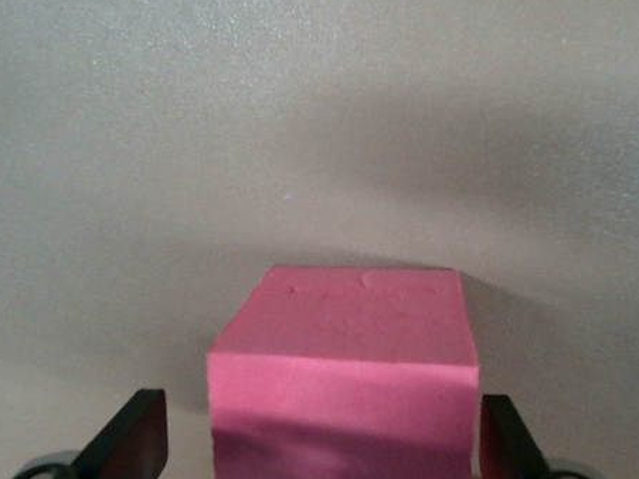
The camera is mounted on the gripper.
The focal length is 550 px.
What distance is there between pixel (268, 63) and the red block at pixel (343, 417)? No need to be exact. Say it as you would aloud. ten centimetres
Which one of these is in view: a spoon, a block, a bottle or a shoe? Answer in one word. Block
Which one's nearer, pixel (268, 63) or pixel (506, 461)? pixel (506, 461)
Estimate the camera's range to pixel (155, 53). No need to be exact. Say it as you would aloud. seventeen centimetres
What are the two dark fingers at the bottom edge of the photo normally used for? Gripping and holding objects
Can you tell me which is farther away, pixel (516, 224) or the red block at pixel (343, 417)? pixel (516, 224)
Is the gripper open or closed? Open
